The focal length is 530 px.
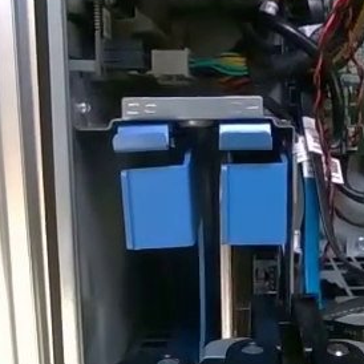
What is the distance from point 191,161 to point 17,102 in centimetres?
19.7

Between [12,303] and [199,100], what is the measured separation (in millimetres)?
243

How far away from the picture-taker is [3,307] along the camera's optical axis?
13.90 inches

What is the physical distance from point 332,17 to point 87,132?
127 millimetres

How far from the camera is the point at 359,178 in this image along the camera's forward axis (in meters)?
0.302

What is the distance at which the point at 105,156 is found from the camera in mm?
182

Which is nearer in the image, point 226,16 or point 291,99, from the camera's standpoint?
point 291,99

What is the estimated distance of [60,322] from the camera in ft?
0.560

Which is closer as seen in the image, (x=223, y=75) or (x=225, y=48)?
(x=223, y=75)

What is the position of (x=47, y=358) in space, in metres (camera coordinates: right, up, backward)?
(-0.086, -0.113, -0.355)

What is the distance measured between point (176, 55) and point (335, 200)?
14.6 cm

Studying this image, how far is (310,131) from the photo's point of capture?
24.3 centimetres

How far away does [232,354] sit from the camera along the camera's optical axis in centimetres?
10.5

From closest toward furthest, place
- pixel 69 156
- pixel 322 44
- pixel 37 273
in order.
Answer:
1. pixel 69 156
2. pixel 322 44
3. pixel 37 273

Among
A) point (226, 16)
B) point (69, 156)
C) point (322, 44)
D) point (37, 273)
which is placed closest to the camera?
point (69, 156)

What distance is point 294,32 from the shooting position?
225mm

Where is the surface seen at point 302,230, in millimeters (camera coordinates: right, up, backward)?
(54, -22, -231)

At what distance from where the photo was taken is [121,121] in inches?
6.67

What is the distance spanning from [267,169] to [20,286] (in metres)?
0.242

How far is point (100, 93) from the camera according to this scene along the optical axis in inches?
6.93

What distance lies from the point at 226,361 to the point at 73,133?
3.44 inches

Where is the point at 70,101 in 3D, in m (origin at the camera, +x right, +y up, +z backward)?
(-0.033, 0.024, -0.161)

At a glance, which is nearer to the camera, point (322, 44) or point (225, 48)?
point (322, 44)
